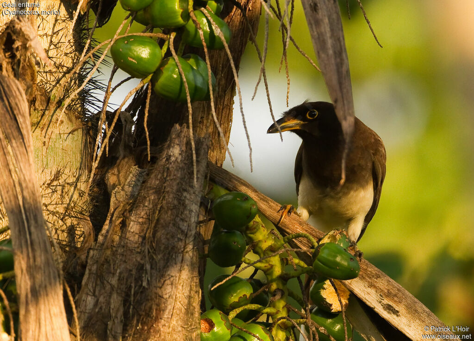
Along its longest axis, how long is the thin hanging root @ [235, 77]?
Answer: 8.7 inches
